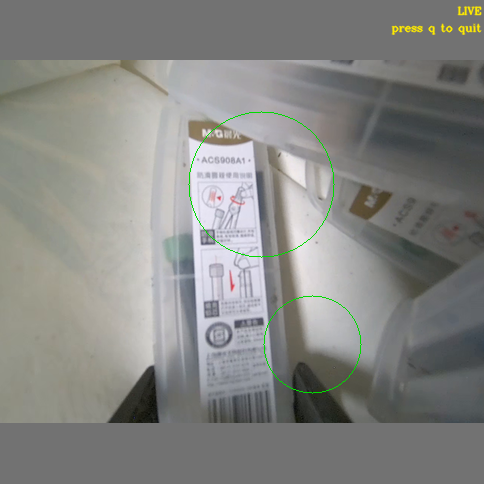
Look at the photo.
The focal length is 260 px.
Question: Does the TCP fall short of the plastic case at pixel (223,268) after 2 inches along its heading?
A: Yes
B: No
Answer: B

